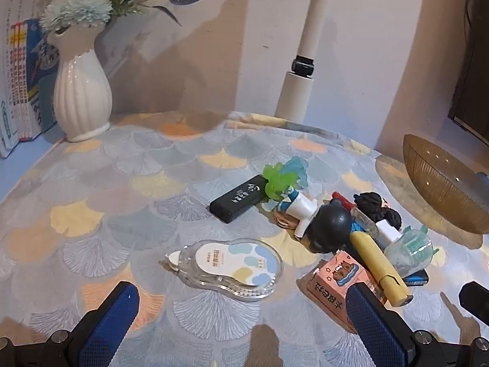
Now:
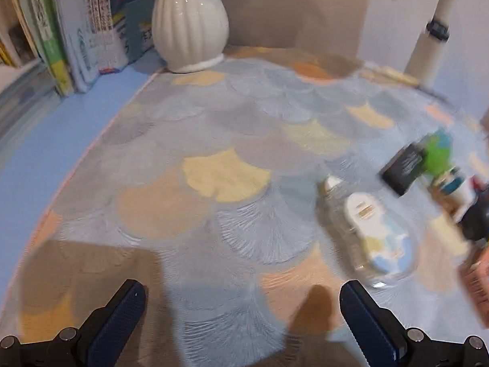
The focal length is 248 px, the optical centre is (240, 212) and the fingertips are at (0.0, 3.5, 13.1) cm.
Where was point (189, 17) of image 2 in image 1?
[77, 94]
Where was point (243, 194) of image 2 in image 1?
[83, 230]
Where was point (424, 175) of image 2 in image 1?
[264, 202]
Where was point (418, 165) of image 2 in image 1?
[255, 193]
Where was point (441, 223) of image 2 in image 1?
[279, 240]
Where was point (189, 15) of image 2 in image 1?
[76, 92]
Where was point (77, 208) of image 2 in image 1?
out of view
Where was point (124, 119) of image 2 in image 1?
[24, 180]
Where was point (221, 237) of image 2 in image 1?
[62, 260]
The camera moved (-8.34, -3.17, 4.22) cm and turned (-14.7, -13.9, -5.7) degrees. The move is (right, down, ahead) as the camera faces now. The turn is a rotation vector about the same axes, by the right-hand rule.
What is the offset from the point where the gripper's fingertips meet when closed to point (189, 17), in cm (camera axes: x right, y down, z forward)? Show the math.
Match in image 1: (77, 94)
Lens distortion: too large to triangulate
Depth: about 20.0 cm
Right of the camera: about -5.4 cm
Down from the camera: about -20.8 cm
From the fingertips = (right, down, depth) - fingertips = (-5.4, -20.8, 20.0) - (0.0, 3.5, 13.1) = (-5.4, -24.3, 6.9) cm
If I closed now, would that point be between the fingertips? no
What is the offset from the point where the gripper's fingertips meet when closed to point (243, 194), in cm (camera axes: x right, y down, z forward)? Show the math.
Match in image 1: (83, 230)
Lens distortion: too large to triangulate
Depth: about 15.2 cm
Right of the camera = (x - centre x) * depth / focal length = (243 - 240) * 15.2 / 248 = 0.2 cm
Down from the camera = (y - centre y) * depth / focal length = (194 - 212) * 15.2 / 248 = -1.1 cm
From the fingertips = (right, down, depth) - fingertips = (0.2, -1.1, 15.2) - (0.0, 3.5, 13.1) = (0.2, -4.6, 2.1) cm
If I closed now, would that point be between the fingertips? no
